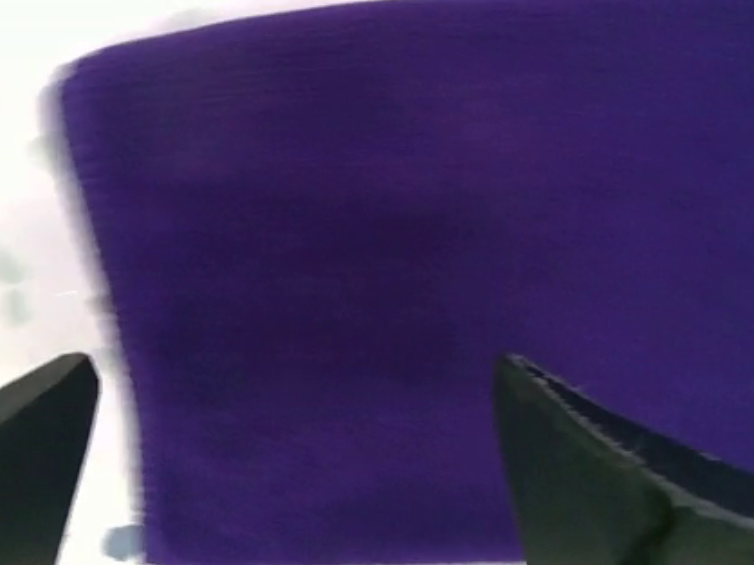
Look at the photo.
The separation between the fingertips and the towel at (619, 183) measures 8.8 cm.
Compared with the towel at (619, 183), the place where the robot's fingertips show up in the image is lower.
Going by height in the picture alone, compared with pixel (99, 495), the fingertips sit higher.
